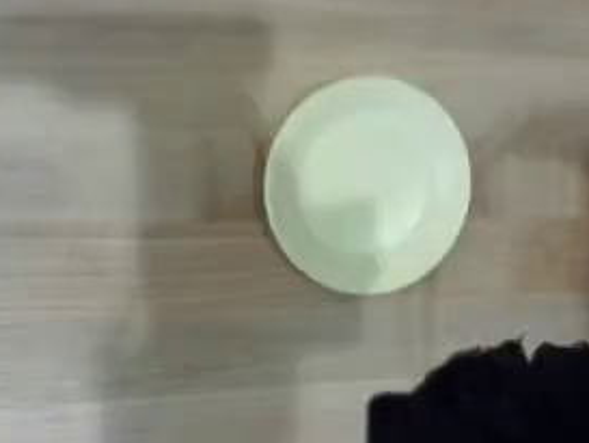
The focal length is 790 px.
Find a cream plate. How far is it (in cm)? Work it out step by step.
Location: (367, 167)
Endpoints: (366, 76), (366, 292)
Size in pixels = 292 - 76 = 216 px
Actual size ≈ 11.4 cm
Distance = focal length · actual size / size in pixels = 790 · 11.4 / 216 = 41.7 cm
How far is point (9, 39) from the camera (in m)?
0.356
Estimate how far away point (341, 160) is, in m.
0.411
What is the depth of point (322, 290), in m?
0.426
